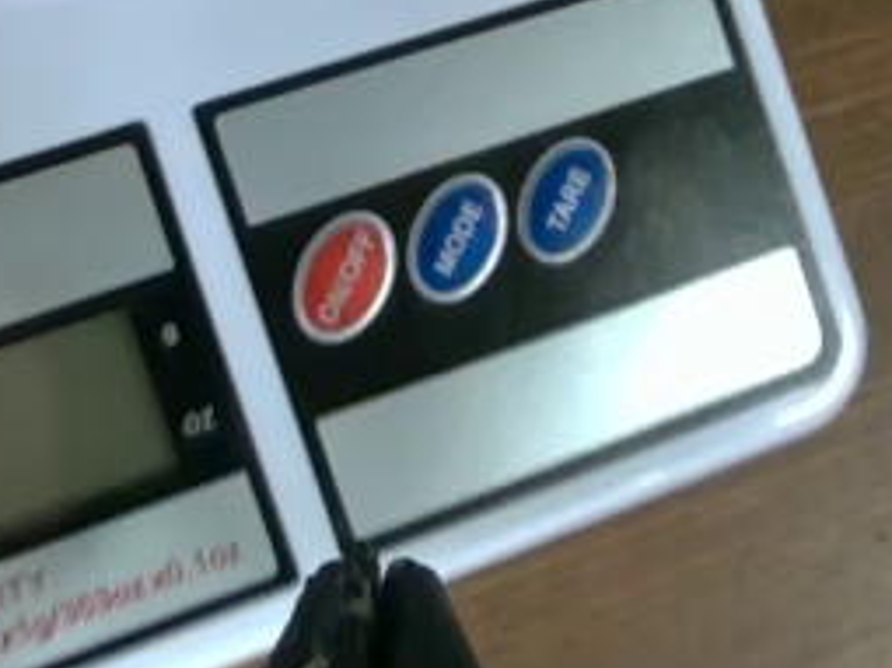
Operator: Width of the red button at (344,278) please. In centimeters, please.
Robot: 1.0 cm
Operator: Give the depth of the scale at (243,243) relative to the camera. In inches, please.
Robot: 5.3 in
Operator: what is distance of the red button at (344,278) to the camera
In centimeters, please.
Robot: 13.5 cm
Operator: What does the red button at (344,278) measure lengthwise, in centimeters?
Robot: 1.6 cm
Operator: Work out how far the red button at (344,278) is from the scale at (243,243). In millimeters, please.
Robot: 13 mm
